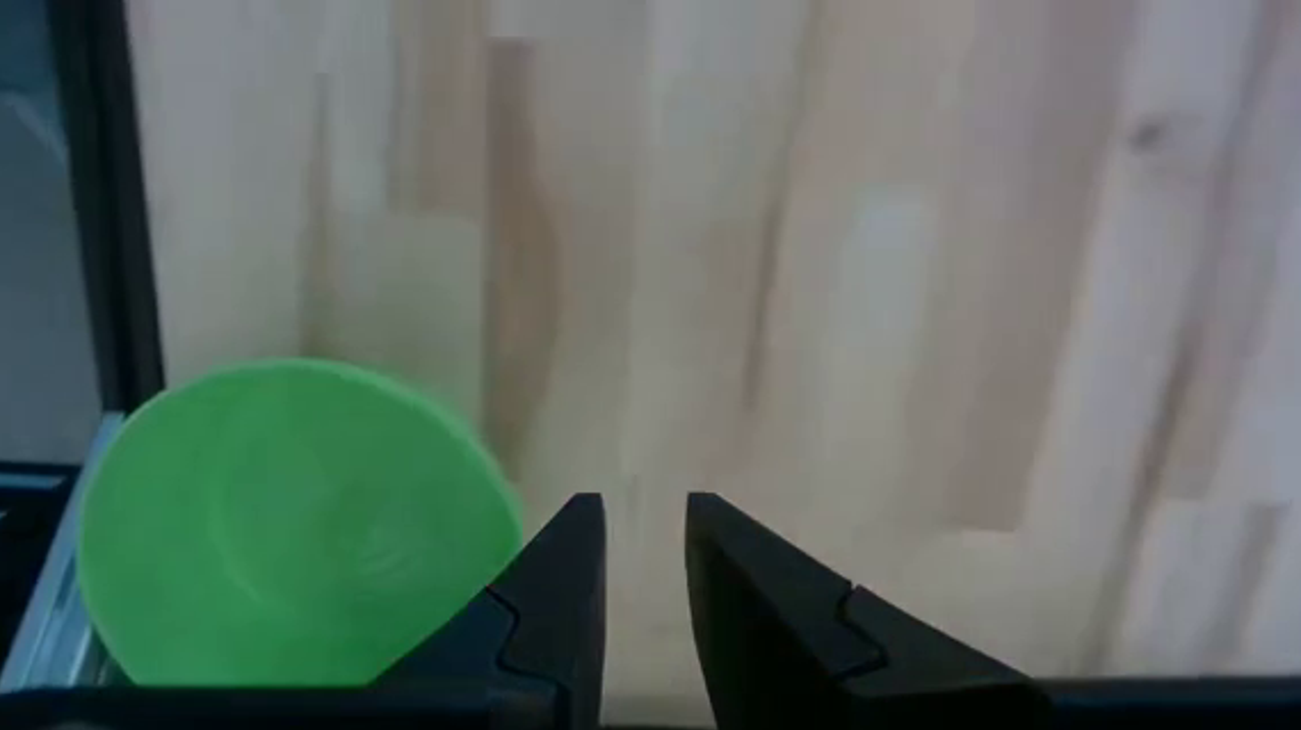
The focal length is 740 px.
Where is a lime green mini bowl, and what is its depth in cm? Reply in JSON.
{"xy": [300, 534], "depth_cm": 23.2}
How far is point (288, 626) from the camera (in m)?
0.240
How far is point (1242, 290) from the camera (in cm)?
21.5
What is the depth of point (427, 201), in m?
0.210
